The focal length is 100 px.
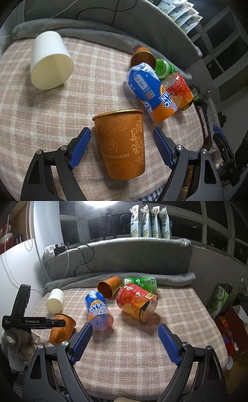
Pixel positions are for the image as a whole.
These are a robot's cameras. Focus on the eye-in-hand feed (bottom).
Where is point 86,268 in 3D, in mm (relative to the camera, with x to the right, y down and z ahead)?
(-193, -153, 435)

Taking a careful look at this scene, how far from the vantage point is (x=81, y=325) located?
26.9cm

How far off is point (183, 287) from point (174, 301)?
4.69 inches

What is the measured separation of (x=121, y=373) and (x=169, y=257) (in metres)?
0.450

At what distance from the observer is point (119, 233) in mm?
991

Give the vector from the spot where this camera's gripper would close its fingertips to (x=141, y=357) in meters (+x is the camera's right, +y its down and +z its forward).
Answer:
(0.036, 0.094, 0.051)

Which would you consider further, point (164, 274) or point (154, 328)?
point (164, 274)

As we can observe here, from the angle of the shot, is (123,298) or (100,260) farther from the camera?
(100,260)

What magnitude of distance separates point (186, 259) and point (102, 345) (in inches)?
18.90

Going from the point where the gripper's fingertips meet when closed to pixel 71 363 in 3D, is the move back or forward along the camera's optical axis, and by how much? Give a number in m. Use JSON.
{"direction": "back", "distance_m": 0.076}

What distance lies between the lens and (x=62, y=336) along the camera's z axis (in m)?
0.187

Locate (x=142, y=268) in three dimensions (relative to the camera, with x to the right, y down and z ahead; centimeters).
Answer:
(7.9, -14.0, 41.4)

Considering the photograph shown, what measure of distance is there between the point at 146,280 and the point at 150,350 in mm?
227

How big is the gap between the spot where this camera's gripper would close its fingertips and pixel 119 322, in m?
0.144

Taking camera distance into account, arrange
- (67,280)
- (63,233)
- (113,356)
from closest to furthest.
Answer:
(113,356)
(67,280)
(63,233)

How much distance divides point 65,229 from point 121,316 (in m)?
1.081

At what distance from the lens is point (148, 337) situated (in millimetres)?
221

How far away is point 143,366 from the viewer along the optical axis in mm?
163

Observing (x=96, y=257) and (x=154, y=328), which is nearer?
(x=154, y=328)

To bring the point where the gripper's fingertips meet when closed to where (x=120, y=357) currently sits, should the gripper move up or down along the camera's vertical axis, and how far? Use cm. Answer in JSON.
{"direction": "down", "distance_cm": 9.6}

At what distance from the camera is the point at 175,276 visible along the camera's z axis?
364 mm

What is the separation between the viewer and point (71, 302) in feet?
1.195

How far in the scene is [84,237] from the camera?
932 millimetres

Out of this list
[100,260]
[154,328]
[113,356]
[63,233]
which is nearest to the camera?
[113,356]

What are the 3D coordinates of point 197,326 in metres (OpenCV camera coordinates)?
(0.214, 0.082, 0.211)

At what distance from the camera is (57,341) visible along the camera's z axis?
172 millimetres

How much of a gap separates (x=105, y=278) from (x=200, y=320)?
403mm
